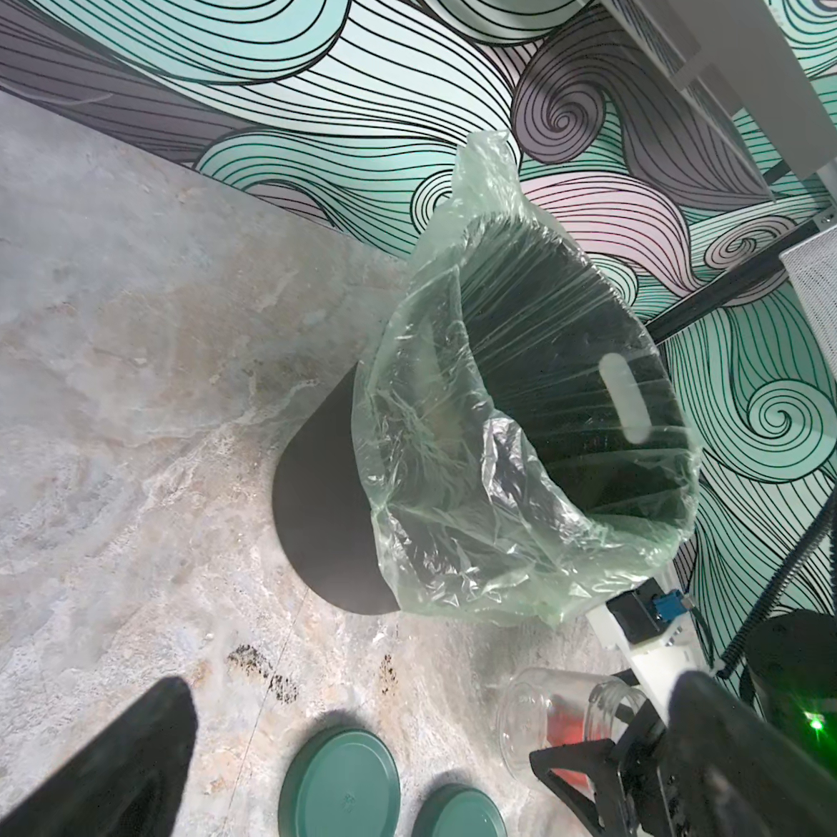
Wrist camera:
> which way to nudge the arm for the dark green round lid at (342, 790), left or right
left
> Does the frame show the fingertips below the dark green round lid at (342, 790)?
no
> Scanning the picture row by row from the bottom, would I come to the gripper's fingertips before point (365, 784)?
no
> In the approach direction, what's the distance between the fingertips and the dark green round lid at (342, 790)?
~12.5 centimetres
